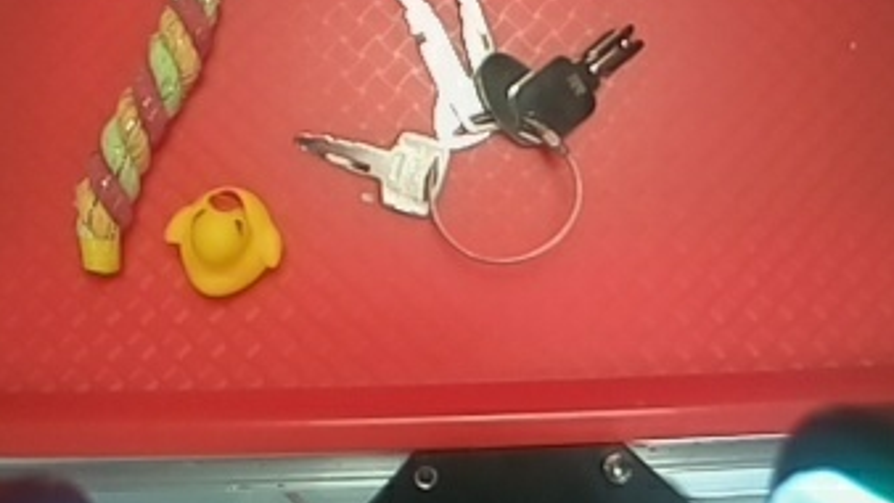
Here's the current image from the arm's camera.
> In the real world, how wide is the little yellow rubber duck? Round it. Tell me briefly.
Approximately 0.03 m.
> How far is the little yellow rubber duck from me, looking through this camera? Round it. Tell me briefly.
About 0.28 m from the camera.
